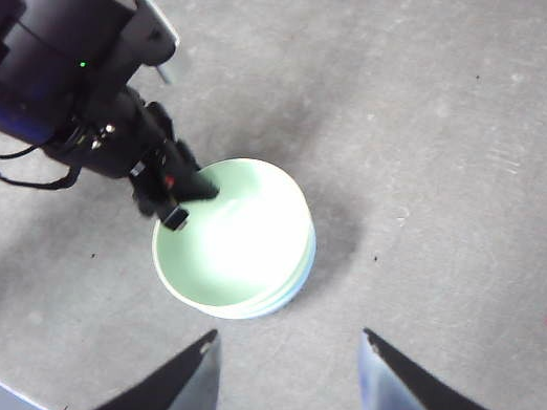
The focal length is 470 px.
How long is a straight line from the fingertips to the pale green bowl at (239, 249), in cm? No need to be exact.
Roughly 31 centimeters.
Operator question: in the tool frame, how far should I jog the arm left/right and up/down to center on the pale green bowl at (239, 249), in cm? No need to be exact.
5 centimeters left, 9 centimeters down.
